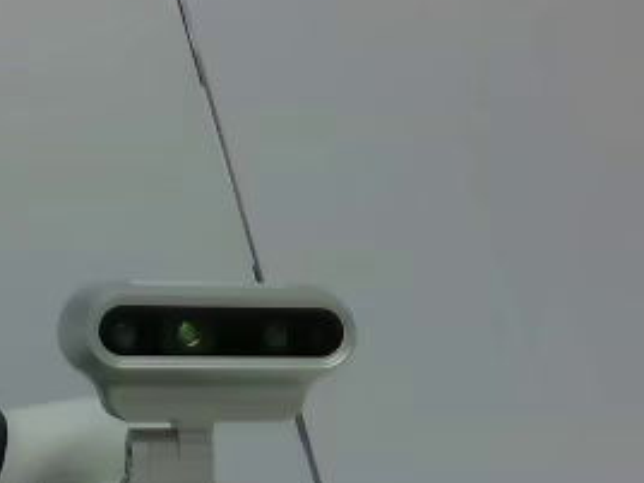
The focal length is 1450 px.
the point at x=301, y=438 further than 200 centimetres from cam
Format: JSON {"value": false}
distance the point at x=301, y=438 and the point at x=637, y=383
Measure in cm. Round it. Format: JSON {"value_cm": 21}
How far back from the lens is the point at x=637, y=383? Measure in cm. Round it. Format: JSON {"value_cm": 90}
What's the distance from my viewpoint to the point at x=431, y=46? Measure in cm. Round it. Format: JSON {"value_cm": 89}
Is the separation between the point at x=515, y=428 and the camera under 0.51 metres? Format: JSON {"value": false}
